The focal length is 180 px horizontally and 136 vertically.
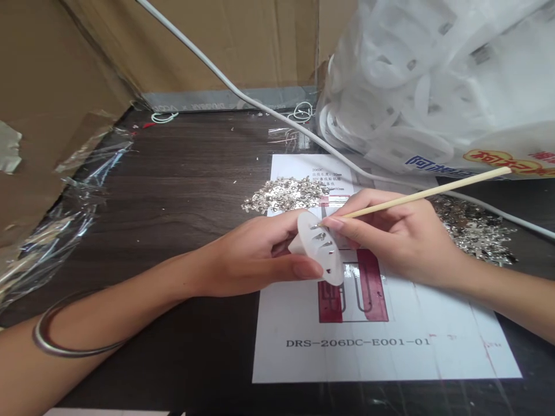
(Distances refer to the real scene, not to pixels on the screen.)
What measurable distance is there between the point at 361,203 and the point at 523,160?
11.6 centimetres

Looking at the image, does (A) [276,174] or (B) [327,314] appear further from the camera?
(A) [276,174]

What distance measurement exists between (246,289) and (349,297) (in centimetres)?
9.8

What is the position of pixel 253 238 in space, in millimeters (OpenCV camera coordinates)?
(-16, 28, 132)

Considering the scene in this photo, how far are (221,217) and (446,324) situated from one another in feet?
0.829

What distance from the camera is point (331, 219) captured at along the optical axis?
0.137 metres

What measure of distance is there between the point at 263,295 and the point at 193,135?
0.952 feet

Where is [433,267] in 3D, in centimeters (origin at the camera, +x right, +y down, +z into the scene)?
(10.3, 5.3, 10.6)

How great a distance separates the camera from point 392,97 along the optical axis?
122 mm

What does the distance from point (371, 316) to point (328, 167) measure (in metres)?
0.214

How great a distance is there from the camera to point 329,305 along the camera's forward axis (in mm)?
159

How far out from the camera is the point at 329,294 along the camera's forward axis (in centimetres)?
16.2

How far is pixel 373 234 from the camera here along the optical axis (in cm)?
12.0

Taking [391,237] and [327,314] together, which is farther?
[327,314]

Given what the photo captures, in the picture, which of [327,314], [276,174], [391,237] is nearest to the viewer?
[391,237]

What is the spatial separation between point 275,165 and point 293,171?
2.8cm

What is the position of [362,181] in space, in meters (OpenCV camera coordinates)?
(0.107, -0.045, 0.215)

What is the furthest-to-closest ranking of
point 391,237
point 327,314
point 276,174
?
point 276,174 > point 327,314 > point 391,237

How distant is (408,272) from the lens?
4.43 inches

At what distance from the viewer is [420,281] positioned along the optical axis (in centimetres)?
11.6

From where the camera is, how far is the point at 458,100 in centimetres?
9.4

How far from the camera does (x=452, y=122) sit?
10.4 cm
